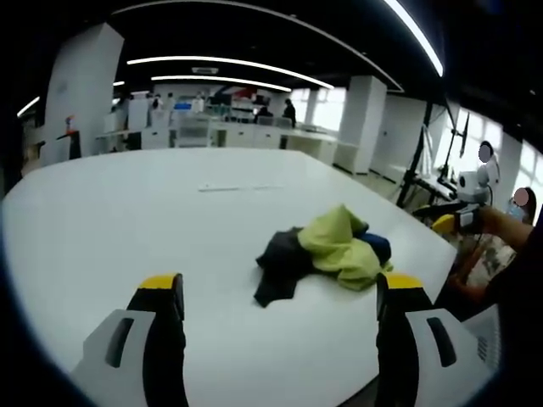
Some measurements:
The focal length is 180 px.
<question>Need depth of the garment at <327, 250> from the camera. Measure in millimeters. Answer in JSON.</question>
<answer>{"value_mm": 287}</answer>
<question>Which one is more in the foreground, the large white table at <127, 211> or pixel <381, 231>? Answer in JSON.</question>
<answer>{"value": "large white table at <127, 211>"}</answer>
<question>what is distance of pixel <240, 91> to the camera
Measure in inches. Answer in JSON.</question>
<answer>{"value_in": 223.7}</answer>
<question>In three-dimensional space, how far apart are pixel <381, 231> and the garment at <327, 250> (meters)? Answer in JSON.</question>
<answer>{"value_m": 0.277}</answer>
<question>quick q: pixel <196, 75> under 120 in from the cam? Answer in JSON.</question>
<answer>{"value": false}</answer>
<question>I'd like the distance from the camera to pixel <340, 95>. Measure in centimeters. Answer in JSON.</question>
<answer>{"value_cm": 476.3}</answer>
